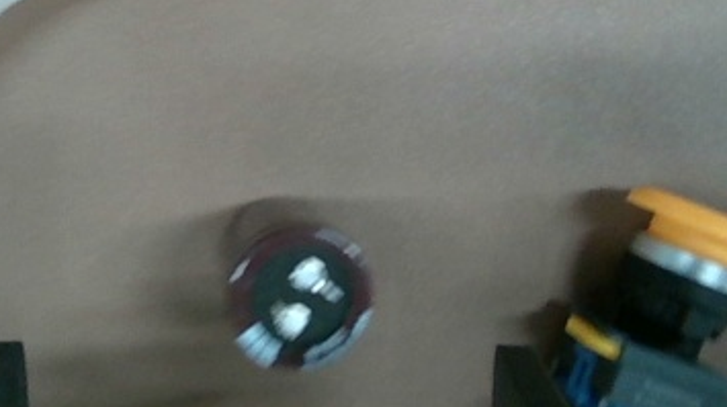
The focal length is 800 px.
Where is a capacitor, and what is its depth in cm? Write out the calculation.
Location: (300, 299)
Edges: (230, 309), (371, 283)
Apparent span = √((371 - 230)² + (309 - 283)²) = 143 px
Real span ≈ 2.9 cm
Distance = focal length · real span / apparent span = 800 · 2.9 / 143 = 16.2 cm
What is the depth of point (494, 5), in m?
0.211
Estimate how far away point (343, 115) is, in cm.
20.5
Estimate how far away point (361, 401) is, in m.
0.205
